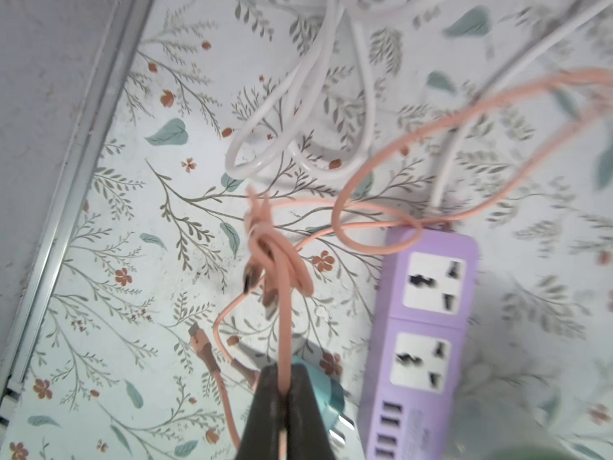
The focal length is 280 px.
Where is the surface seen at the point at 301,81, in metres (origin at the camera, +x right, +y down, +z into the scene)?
(-0.004, -0.098, 0.193)

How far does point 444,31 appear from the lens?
188mm

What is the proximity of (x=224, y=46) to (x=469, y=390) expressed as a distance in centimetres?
29.4

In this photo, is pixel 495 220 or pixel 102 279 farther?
pixel 102 279

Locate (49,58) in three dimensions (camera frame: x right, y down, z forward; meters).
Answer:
(-0.213, -0.133, 0.213)

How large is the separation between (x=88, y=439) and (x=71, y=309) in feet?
0.36

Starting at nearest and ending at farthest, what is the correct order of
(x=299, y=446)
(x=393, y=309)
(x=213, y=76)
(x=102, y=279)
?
(x=299, y=446)
(x=393, y=309)
(x=213, y=76)
(x=102, y=279)

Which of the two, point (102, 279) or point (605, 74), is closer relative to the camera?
point (605, 74)

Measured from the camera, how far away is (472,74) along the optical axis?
0.622 feet

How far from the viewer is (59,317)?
228mm

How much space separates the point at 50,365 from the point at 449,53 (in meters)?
0.39

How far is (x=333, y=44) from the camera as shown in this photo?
0.19 metres

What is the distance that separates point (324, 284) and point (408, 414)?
93mm

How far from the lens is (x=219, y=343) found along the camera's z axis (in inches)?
8.66

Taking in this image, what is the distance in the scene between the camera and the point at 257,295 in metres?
0.21

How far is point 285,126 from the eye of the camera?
199 mm

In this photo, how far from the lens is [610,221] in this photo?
19.5cm

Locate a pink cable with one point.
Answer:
(283, 287)
